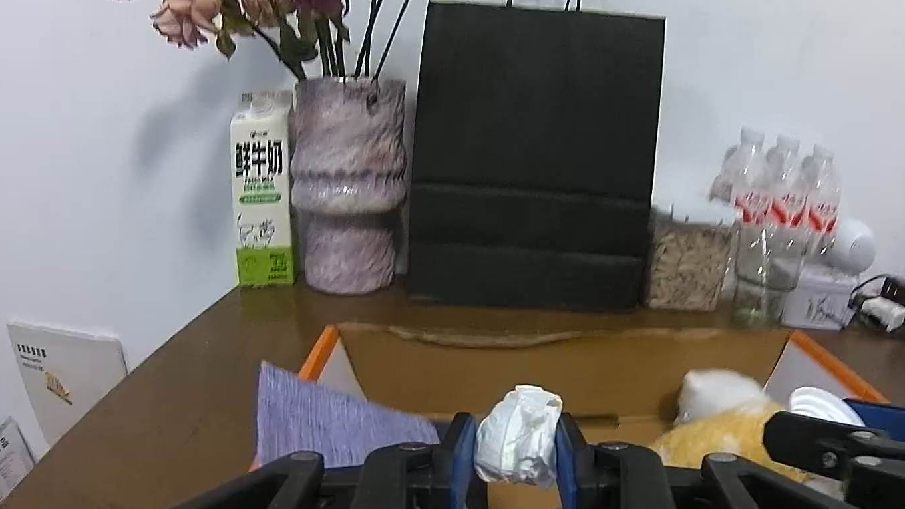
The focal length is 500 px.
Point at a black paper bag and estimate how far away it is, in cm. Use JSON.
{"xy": [536, 163], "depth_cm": 50.4}
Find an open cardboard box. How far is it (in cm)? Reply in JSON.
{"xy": [559, 349], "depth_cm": 32.1}
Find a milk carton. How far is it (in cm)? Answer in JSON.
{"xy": [263, 196], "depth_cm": 51.9}
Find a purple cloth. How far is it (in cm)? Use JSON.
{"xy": [333, 422], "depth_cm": 21.1}
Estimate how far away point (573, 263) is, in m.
0.533
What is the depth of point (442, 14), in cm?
45.4
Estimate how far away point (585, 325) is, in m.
0.521
